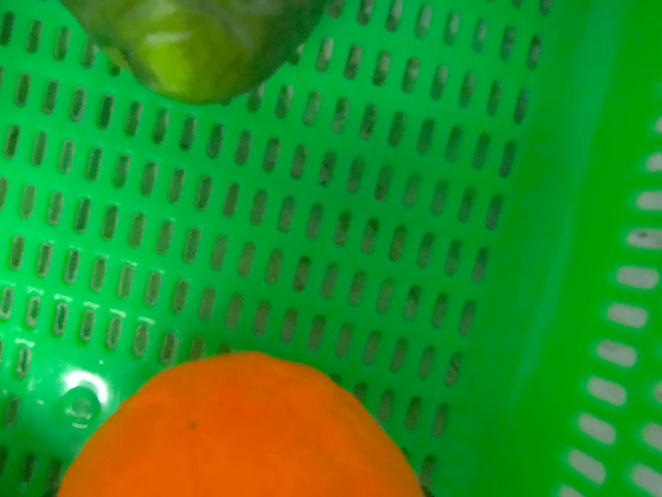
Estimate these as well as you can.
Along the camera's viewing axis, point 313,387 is 0.079m out.
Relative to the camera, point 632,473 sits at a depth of 0.098m.
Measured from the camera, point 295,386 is 0.077m away.
